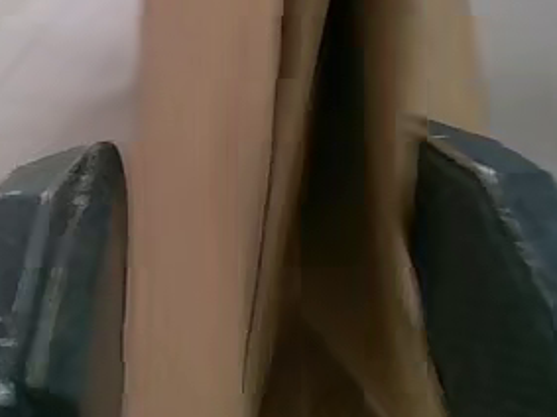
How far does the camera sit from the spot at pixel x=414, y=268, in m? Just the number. 0.092
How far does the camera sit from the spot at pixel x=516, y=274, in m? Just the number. 0.071
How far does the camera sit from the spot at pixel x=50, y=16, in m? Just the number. 0.337
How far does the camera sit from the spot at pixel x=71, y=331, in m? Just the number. 0.062
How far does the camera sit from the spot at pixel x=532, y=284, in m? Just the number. 0.068
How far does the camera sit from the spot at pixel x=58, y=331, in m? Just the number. 0.062
